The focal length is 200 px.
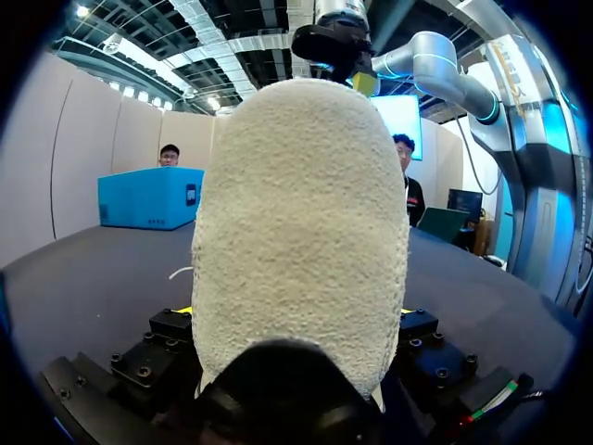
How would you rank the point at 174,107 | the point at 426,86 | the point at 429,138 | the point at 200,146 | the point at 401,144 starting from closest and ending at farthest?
the point at 426,86
the point at 401,144
the point at 429,138
the point at 200,146
the point at 174,107

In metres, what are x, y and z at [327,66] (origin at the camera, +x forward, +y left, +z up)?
(0.232, -0.052, 0.257)

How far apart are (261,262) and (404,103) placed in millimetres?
2047

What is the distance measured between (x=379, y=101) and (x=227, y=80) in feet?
14.70

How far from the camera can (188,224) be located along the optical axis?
436mm

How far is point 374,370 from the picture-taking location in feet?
0.14

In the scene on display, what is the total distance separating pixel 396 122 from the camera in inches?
58.23

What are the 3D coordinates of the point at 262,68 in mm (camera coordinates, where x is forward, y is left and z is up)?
(3823, 838, 4136)

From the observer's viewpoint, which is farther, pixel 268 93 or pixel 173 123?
pixel 173 123

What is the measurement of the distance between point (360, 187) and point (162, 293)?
0.19 metres

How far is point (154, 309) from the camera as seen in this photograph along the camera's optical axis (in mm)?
125

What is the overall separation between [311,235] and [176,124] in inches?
111.62

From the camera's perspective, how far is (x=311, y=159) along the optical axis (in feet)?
0.16

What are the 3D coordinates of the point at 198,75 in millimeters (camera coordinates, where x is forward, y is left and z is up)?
(3515, 2514, 3958)

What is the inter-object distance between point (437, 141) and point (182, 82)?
5700mm

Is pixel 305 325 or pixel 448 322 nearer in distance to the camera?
pixel 305 325

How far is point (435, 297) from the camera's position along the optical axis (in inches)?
6.27

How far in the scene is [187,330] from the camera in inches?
2.41

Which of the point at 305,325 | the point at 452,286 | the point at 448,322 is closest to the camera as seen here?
the point at 305,325

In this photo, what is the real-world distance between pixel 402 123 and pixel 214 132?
2.45m

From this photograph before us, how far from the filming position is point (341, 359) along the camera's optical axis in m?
0.04

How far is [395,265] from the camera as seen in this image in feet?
0.16

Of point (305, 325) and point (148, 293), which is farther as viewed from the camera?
point (148, 293)
